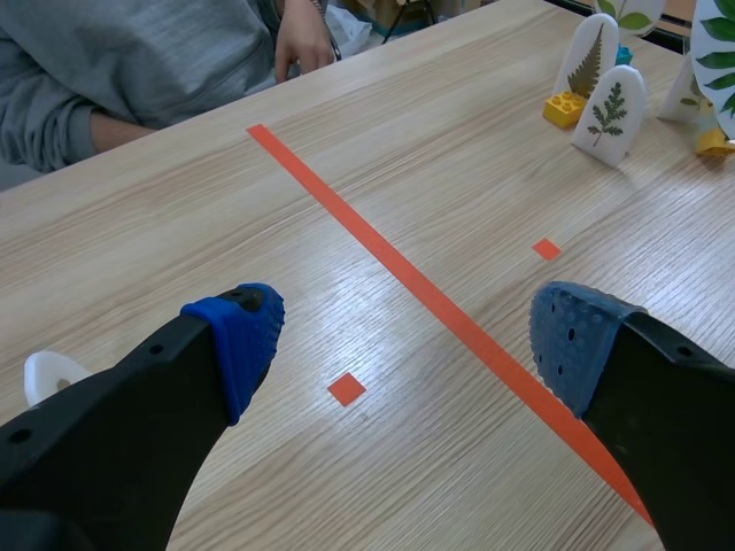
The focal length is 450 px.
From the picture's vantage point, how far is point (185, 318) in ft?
0.317

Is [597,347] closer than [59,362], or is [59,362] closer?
[597,347]

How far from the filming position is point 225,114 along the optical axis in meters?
0.537

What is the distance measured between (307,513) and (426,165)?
34.6 centimetres

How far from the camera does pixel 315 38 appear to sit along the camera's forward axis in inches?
25.21

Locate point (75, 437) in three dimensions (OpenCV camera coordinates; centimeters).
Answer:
(-4.2, 2.2, 6.4)

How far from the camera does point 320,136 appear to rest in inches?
20.04

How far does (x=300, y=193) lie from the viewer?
0.450 meters

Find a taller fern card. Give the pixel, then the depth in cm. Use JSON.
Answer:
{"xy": [586, 60], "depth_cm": 47.6}

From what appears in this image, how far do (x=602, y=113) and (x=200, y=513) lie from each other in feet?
1.602

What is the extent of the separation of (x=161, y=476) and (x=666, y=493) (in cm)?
9.6

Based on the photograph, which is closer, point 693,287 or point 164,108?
point 693,287

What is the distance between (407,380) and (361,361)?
0.122 ft

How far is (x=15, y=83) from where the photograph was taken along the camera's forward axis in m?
0.651

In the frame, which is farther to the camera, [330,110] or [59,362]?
[330,110]

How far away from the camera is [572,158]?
1.568 ft

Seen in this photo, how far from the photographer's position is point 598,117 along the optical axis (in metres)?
0.450

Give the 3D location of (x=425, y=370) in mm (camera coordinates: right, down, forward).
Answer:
(39, 62, 331)
